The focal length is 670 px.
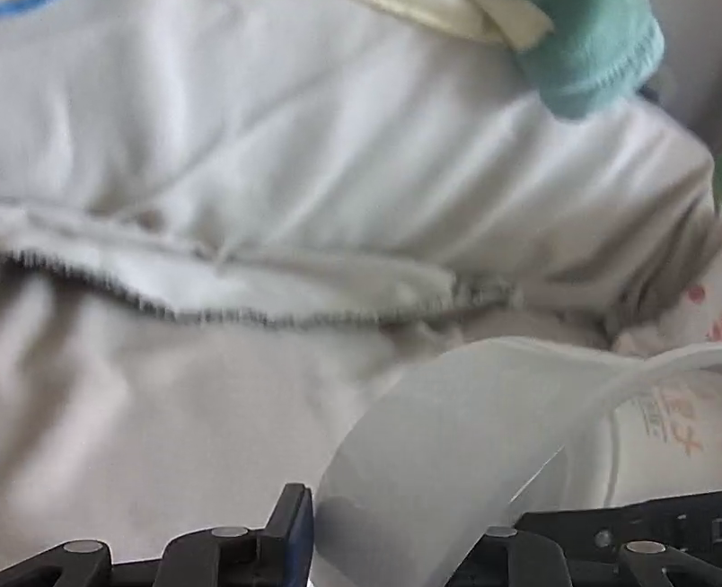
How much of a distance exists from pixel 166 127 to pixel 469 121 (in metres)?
0.286

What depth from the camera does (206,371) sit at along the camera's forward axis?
468mm

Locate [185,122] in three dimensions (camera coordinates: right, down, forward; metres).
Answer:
(-0.137, -0.135, 0.503)

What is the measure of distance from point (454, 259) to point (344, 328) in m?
0.190

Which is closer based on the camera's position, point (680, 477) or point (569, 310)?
point (680, 477)

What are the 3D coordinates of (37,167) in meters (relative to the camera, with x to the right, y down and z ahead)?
(-0.249, -0.101, 0.471)

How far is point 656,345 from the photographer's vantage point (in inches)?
28.56

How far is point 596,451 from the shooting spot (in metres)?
0.193

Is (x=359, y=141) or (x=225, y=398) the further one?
(x=359, y=141)

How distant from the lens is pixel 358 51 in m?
0.538

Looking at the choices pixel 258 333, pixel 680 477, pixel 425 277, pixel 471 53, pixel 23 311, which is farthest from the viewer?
pixel 425 277

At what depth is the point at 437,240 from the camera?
0.691m

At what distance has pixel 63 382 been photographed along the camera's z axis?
39.6cm

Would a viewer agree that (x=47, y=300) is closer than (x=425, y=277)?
Yes

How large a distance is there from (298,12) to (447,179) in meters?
0.231

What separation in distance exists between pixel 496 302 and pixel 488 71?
25.7 cm

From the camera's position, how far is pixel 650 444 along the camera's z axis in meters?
0.188

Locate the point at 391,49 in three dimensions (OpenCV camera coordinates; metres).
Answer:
(0.026, -0.209, 0.550)

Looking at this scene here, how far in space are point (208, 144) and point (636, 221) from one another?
1.784ft

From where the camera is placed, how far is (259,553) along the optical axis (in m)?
0.100

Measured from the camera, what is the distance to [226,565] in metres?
0.095

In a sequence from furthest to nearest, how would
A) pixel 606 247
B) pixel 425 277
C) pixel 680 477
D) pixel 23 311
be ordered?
pixel 606 247, pixel 425 277, pixel 23 311, pixel 680 477
